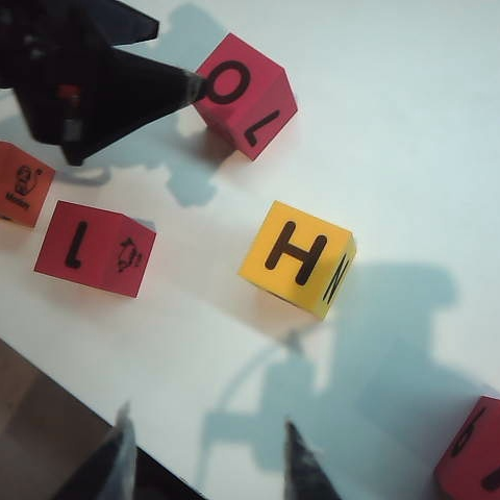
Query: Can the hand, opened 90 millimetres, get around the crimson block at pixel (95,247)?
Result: yes
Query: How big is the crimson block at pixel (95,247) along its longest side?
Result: Roughly 69 millimetres at its longest.
